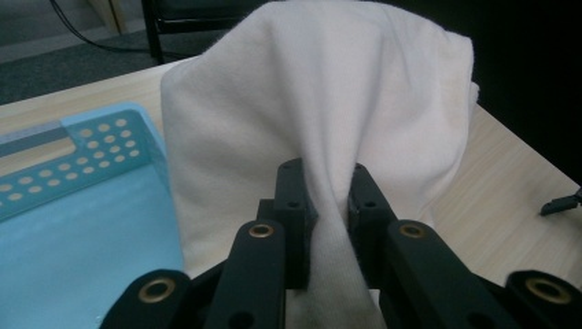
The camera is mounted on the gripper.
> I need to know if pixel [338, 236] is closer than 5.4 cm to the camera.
no
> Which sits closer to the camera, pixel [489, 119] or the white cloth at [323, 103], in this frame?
the white cloth at [323, 103]
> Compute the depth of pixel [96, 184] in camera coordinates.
31.3 cm
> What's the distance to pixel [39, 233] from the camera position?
27.7 cm
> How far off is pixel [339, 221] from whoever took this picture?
8.5 cm
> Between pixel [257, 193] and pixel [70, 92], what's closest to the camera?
pixel [257, 193]
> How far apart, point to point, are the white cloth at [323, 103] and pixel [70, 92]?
41.0 cm
